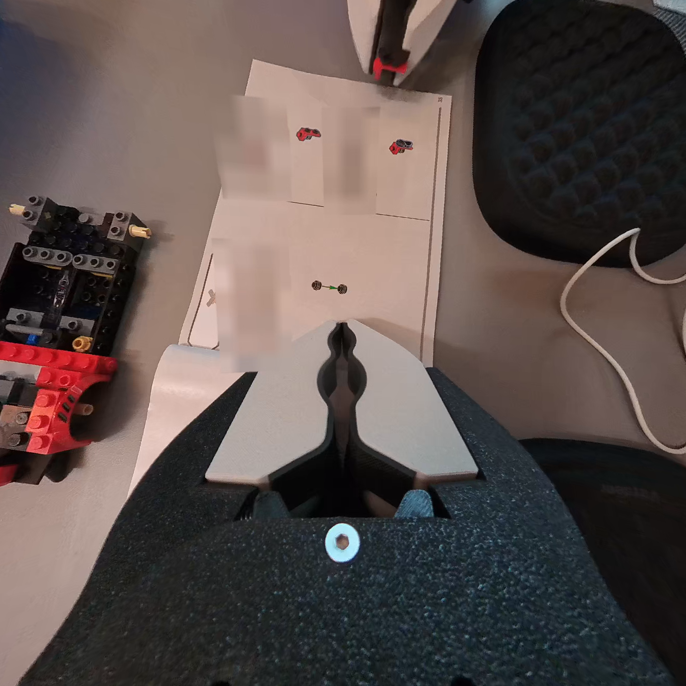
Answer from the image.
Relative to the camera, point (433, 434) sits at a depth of 7.3 cm.
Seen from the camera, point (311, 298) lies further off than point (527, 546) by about 10.0 cm.
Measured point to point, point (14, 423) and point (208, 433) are 10.1 cm apart.
